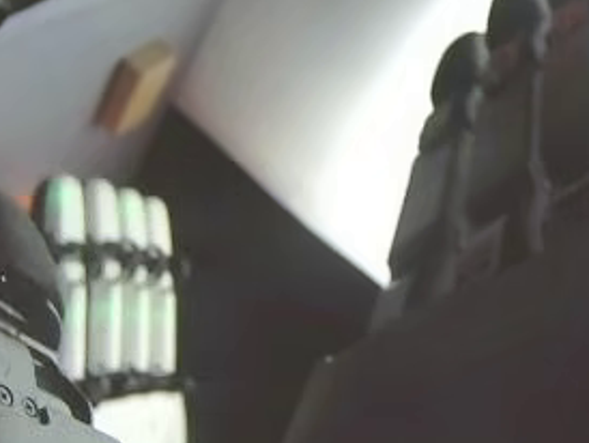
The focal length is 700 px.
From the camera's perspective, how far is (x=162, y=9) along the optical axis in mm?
391

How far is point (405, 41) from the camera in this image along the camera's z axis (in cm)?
39.5

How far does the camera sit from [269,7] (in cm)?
43.0

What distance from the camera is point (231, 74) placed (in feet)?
1.573

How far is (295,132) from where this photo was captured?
1.564 feet

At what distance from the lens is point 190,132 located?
0.546 m

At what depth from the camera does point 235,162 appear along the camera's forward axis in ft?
1.770

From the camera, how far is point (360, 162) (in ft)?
1.521
